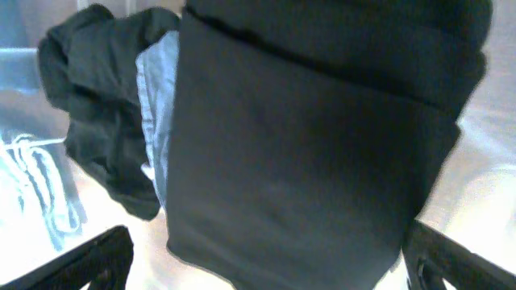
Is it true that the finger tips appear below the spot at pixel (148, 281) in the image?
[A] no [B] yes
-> A
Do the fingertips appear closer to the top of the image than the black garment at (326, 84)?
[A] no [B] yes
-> A
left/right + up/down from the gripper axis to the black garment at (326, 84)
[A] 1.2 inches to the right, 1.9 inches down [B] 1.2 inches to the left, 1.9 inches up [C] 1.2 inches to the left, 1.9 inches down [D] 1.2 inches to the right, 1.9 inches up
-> D
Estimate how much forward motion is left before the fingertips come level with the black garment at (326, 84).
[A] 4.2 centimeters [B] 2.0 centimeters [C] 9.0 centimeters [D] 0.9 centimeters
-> A
